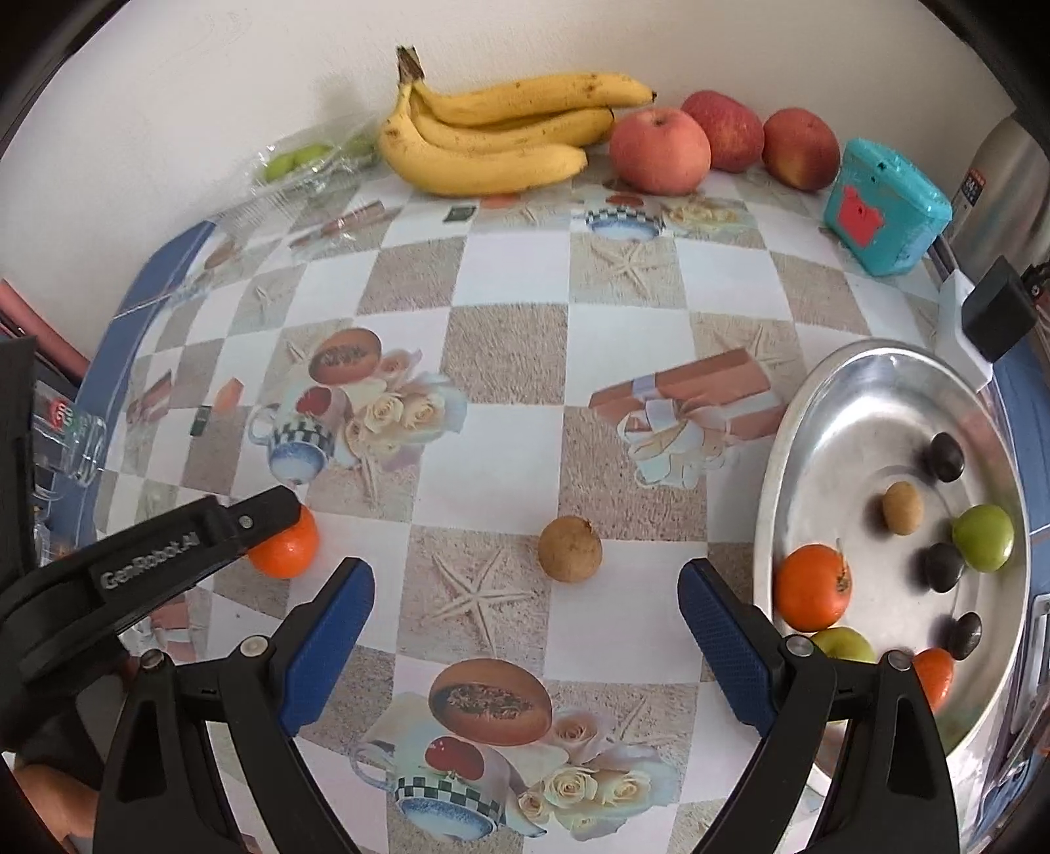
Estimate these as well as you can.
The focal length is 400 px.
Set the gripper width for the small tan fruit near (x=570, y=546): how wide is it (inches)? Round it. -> Close to 1 in.
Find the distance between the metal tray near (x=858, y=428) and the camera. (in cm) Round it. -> About 16 cm from the camera.
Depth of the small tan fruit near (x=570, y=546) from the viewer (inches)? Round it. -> The camera is 6 in from the small tan fruit near (x=570, y=546).
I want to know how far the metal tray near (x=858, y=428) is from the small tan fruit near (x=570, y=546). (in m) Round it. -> Somewhere around 0.17 m.
